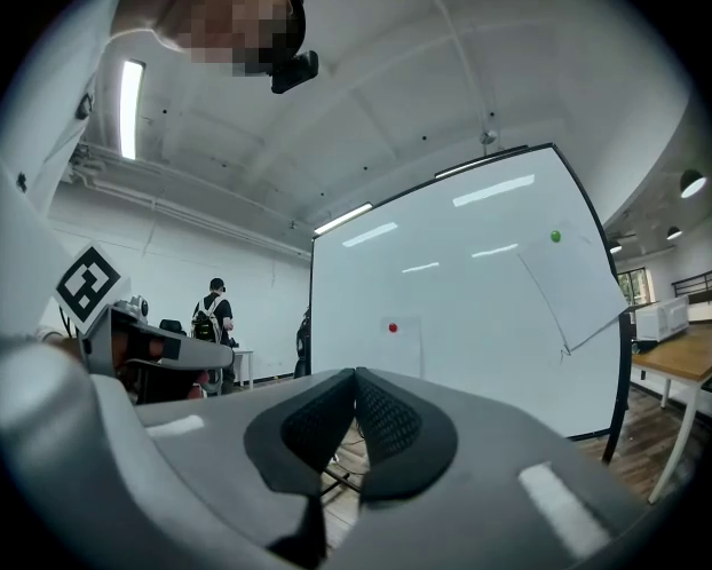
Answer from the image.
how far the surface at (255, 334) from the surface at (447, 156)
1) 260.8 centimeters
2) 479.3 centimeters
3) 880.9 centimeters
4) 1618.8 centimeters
2
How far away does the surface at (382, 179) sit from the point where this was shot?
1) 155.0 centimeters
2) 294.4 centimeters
2
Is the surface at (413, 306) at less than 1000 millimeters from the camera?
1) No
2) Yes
2
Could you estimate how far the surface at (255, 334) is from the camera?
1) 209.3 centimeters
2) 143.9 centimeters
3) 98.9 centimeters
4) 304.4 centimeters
4
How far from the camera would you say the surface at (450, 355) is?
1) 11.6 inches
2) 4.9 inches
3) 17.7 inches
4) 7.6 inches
3
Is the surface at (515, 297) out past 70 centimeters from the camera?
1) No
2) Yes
1
